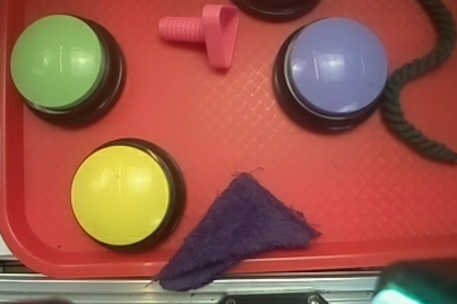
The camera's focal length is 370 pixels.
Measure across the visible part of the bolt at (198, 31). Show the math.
Physical size ≈ 6.0 cm
Endpoints: (159, 24), (235, 39)
Apparent size = √((235 - 159)² + (39 - 24)²) = 77 px
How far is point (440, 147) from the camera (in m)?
0.291
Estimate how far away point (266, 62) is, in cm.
29.7
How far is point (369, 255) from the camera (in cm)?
28.2
